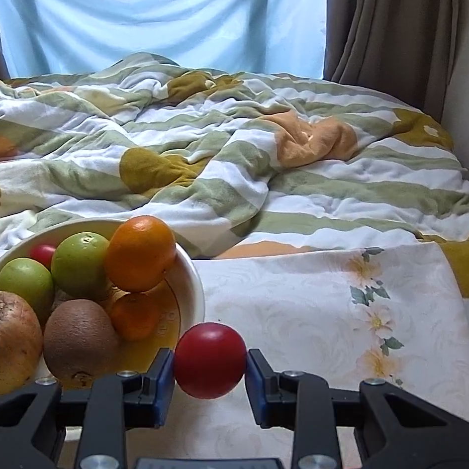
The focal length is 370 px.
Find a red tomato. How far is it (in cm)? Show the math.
Pixel: (211, 353)
Opposite edges: (208, 398), (211, 322)
Apparent size = sqrt((211 - 208)^2 + (398 - 322)^2) = 76 px
Actual size ≈ 2.9 cm
Distance = focal length * actual size / apparent size = 370 * 2.9 / 76 = 14.1 cm
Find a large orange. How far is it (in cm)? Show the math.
Pixel: (142, 249)
Opposite edges: (118, 287), (160, 219)
Apparent size = sqrt((160 - 118)^2 + (287 - 219)^2) = 80 px
Actual size ≈ 5.7 cm
Distance = focal length * actual size / apparent size = 370 * 5.7 / 80 = 26.4 cm
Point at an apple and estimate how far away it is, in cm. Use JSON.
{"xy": [4, 317], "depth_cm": 20.4}
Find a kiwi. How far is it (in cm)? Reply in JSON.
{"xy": [81, 341], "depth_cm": 22.6}
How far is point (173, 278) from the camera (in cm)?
28.7
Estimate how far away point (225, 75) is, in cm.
106.9
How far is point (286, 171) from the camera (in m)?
0.721
